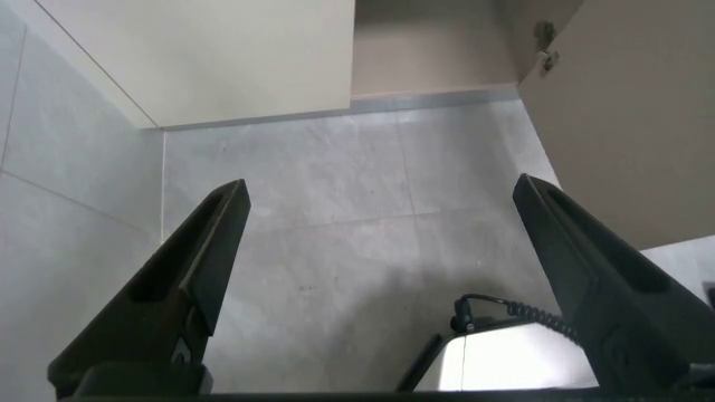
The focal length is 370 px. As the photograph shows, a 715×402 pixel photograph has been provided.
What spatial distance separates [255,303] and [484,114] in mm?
694

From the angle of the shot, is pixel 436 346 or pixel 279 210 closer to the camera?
pixel 436 346

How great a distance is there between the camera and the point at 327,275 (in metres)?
0.777

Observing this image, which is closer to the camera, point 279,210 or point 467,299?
point 467,299

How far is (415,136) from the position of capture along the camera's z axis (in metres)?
0.881

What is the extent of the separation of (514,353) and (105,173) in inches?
27.41

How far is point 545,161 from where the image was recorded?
879mm

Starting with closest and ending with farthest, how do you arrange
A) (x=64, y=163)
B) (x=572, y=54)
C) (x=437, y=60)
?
1. (x=64, y=163)
2. (x=572, y=54)
3. (x=437, y=60)

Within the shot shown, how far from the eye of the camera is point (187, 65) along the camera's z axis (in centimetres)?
56.1

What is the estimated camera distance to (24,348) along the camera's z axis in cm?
43.0

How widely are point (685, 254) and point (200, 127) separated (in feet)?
3.765

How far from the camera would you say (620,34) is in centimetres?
54.2

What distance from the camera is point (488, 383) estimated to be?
0.490 m

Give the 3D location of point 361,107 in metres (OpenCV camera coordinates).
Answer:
(0.012, -0.216, 0.824)

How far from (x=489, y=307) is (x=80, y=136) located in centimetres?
68.0

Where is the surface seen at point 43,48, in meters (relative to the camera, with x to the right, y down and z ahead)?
(-0.422, -0.210, 0.493)

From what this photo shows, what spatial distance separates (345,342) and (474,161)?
1.651 feet

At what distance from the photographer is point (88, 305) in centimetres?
54.3

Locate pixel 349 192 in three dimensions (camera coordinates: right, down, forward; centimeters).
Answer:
(-1.6, -2.6, 83.2)

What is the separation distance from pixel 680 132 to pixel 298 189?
2.176ft

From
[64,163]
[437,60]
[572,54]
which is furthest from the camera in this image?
[437,60]

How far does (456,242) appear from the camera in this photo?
814mm
